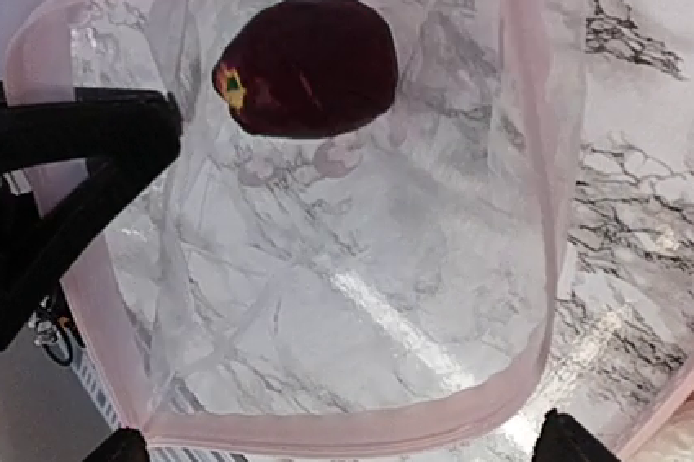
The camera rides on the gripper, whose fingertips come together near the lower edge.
Question for the scene: gripper goes 10 in ahead in its facing direction — is the food at pixel column 309, row 71 still beyond it? Reply YES or NO.
Answer:
NO.
Determine whether the gripper is lined up with the food at pixel column 309, row 71 to a tolerance of 0.9 in. Reply YES or NO.
Answer:
NO.
